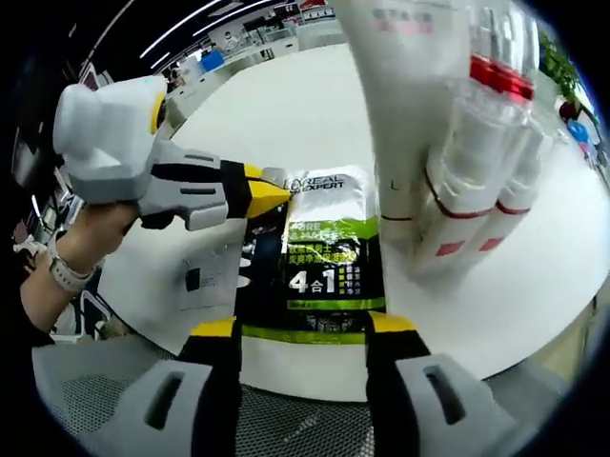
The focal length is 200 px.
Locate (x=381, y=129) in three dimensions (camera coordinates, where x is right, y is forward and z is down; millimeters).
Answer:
(33, 72, -41)

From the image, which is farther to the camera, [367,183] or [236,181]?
[367,183]

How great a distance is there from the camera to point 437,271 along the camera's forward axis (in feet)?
0.390

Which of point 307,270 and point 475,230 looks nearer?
point 475,230

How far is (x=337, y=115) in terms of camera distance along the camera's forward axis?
0.826 feet

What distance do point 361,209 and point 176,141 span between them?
519 mm

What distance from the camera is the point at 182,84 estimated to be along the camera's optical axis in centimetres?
189.5

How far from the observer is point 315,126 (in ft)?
0.821

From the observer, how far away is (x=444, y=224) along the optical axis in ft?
0.210

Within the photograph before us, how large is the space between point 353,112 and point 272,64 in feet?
2.244

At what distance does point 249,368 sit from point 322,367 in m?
0.056

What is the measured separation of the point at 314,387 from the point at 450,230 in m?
0.125

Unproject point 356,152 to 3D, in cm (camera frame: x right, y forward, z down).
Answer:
(5.8, 20.0, -8.1)

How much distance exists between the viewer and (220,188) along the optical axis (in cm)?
13.9

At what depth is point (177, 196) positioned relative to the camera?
0.114 metres

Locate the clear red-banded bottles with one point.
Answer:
[481, 161]

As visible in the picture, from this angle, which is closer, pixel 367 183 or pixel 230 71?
pixel 367 183

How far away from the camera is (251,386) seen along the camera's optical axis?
4.45 inches
